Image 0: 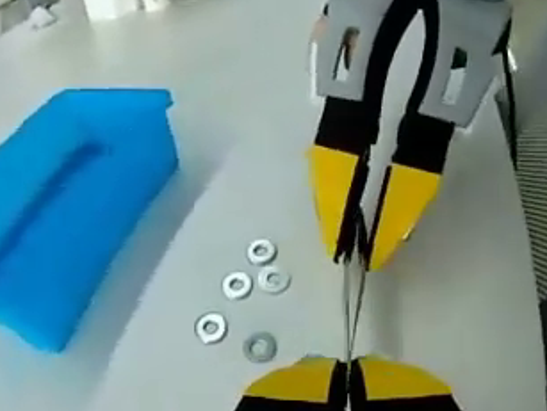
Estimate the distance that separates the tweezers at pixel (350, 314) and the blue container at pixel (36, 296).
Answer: 14.8 centimeters
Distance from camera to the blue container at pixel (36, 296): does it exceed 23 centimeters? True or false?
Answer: false
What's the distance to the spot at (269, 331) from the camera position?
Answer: 16.6 centimeters
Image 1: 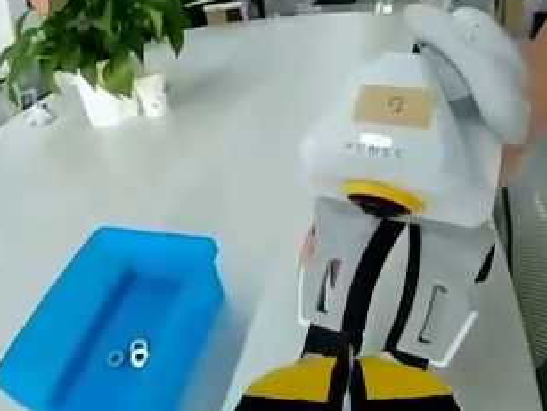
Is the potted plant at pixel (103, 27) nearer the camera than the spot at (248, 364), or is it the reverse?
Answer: the spot at (248, 364)
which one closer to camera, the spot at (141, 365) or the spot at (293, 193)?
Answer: the spot at (141, 365)
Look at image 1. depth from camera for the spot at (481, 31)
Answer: 9.8 centimeters
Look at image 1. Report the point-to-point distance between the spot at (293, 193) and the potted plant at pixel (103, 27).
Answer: 38.6 centimeters
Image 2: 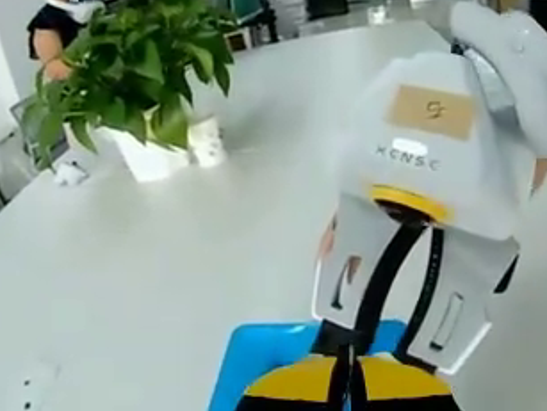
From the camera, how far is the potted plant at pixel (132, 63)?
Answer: 47.4 centimeters
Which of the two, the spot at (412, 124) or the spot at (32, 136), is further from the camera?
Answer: the spot at (32, 136)
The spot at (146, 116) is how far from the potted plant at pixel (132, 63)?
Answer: 9.1 centimeters
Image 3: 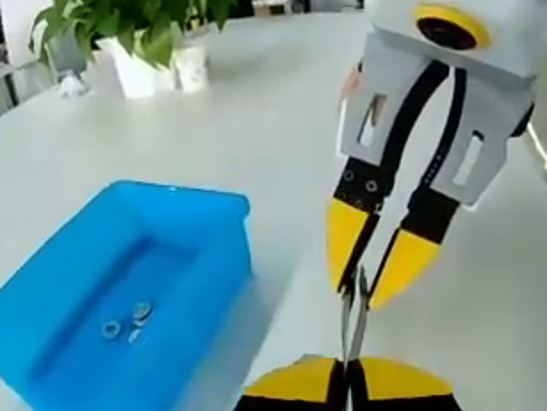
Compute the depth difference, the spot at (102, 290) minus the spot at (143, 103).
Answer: -38.0 centimeters
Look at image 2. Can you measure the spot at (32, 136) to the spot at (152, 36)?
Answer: 24.8 centimeters
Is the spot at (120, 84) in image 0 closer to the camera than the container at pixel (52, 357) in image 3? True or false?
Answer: false
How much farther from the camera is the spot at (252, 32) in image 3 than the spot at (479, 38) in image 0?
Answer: 108.7 centimeters
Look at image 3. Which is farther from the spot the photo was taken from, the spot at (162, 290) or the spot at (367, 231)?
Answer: the spot at (162, 290)
